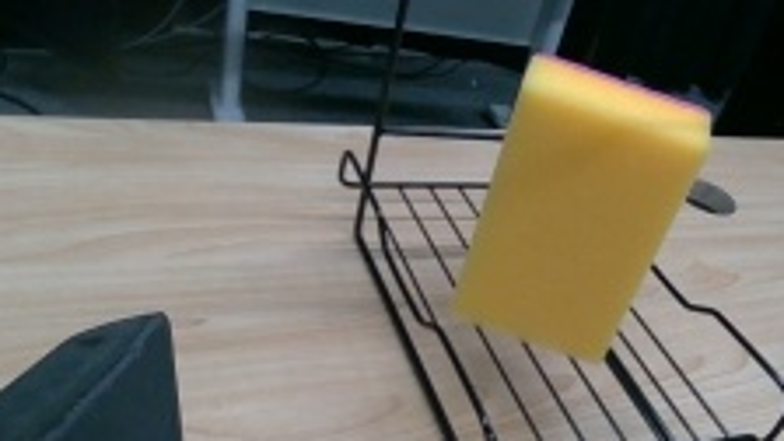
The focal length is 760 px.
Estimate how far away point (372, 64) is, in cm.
209.1
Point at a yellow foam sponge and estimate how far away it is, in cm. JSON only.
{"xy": [607, 141], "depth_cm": 26.5}
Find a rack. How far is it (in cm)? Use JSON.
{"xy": [554, 421], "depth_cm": 34.5}
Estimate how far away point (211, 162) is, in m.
0.43
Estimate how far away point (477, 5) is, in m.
1.71
